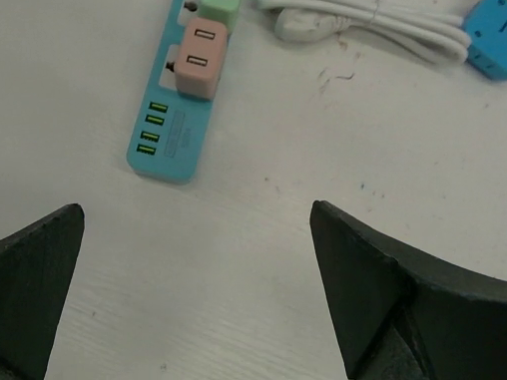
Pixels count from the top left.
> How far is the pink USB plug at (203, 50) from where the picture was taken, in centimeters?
approx. 23.6 centimeters
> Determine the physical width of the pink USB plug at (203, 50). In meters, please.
approx. 0.028 meters
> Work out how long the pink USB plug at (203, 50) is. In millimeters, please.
approx. 50 millimeters
